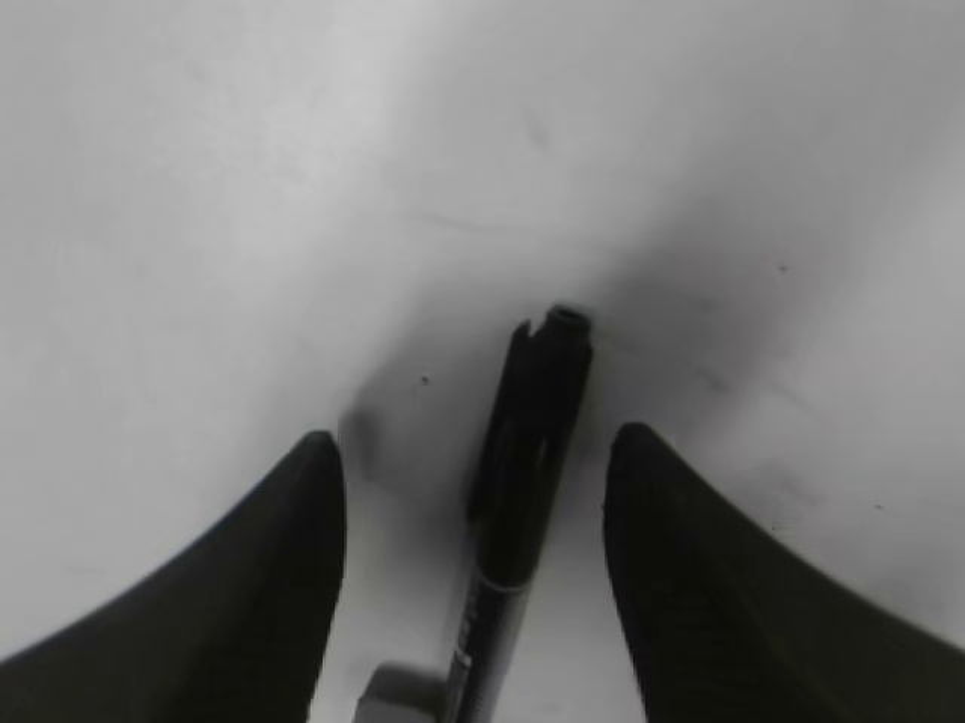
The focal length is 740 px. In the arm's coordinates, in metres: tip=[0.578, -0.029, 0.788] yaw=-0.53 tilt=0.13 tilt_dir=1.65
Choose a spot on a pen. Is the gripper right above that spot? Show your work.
Pen: pixel (519, 512)
Going straight down, the gripper lands at: (477, 490)
Offset right in the picture ≈ 0.007 m
Offset up in the picture ≈ -0.002 m
Picture right, in the arm's axes = (cos(yaw), sin(yaw)) = (cos(-0.53), sin(-0.53)) = (0.863, -0.506)
Picture up, in the arm's axes = (-sin(yaw), cos(yaw)) = (0.506, 0.863)
Move = offset right · picture right + offset up · picture up = 0.007 · (0.863, -0.506) + (-0.002) · (0.506, 0.863) = (0.005, -0.005) m
Target = tip + move = (0.578, -0.029) + (0.005, -0.005) = (0.583, -0.034) m
Length of the move = √(0.005² + (-0.005)²) = 0.007 m
Lined up (within 0.02 m)? 0.007 < 0.02, so yes
